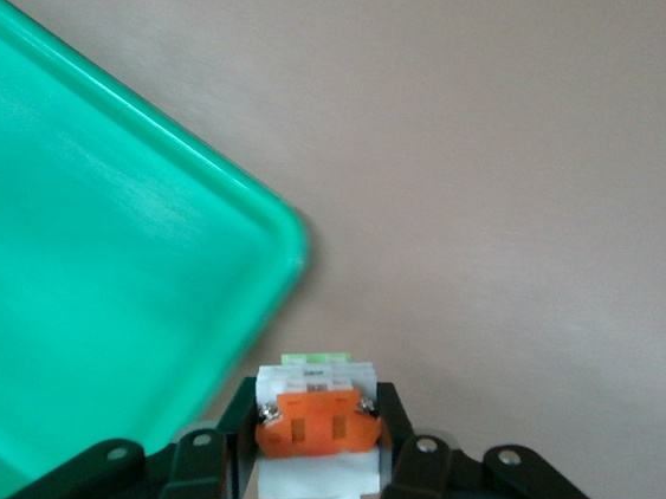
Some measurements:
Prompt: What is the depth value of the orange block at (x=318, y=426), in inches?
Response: 5.0 inches

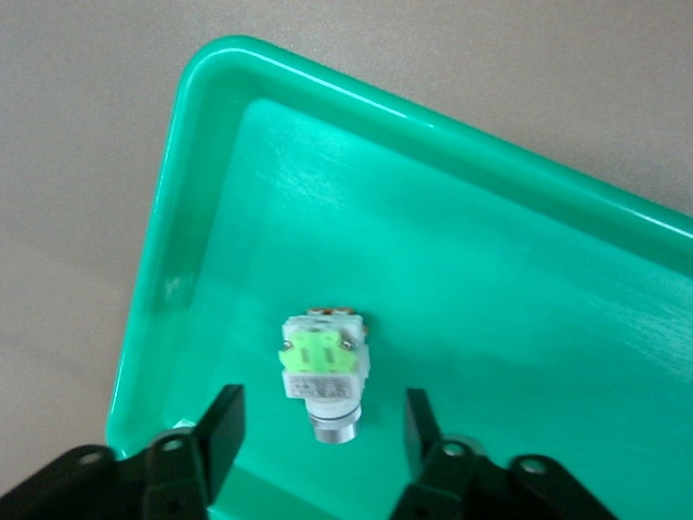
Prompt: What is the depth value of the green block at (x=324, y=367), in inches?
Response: 7.6 inches

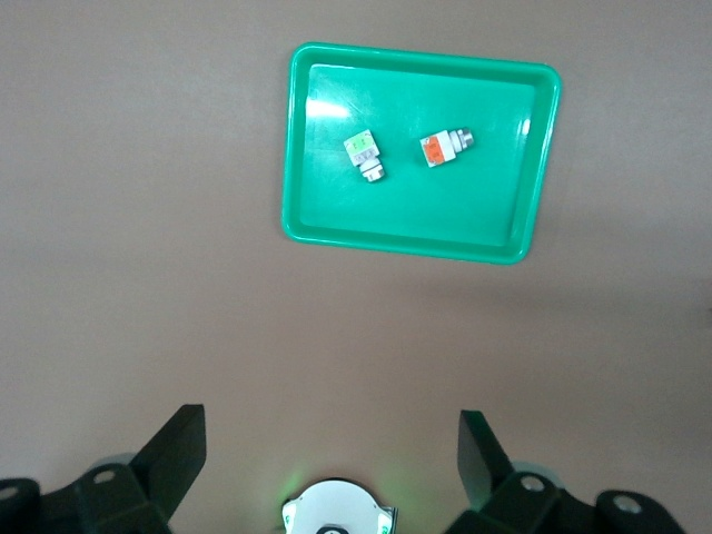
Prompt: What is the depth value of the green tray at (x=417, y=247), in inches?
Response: 23.3 inches

